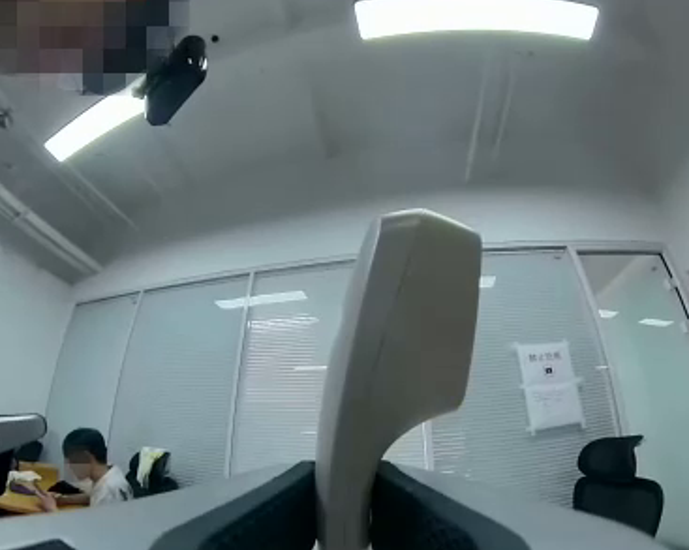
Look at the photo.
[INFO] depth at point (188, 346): 172.9 centimeters.
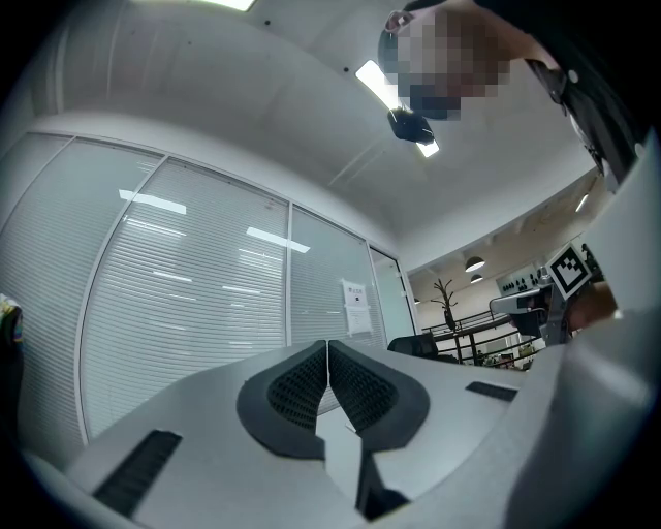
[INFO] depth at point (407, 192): 258.1 centimeters.
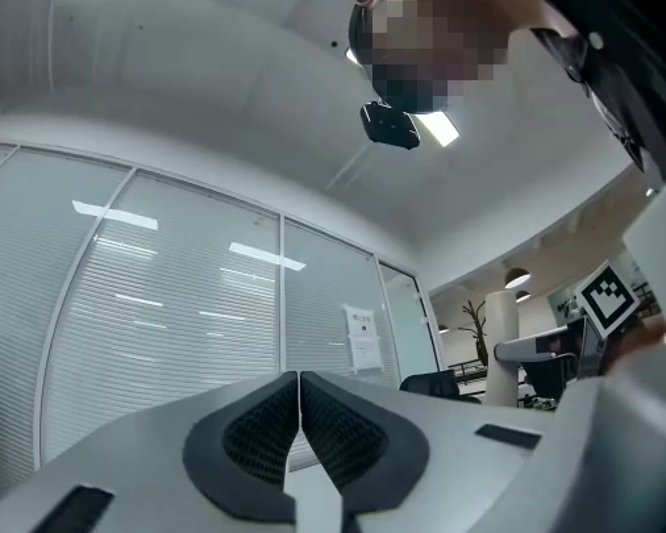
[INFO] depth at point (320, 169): 224.7 centimeters.
